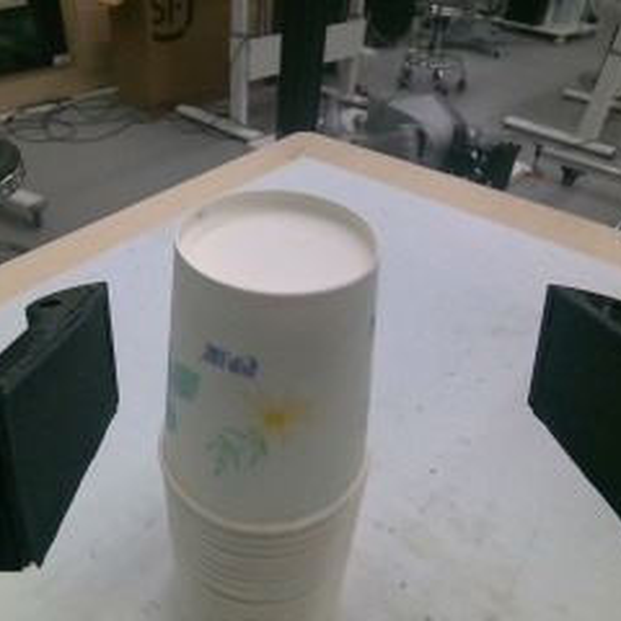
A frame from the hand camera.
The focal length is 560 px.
<question>Scanning this image left to right, as in English, would you reach the brown cardboard box located at 169,32 before or after the centre?
(A) after
(B) before</question>
<answer>B</answer>
<question>Would you be wrong to say the brown cardboard box located at 169,32 is in neither the centre nor the left of the picture?
(A) no
(B) yes</question>
<answer>B</answer>
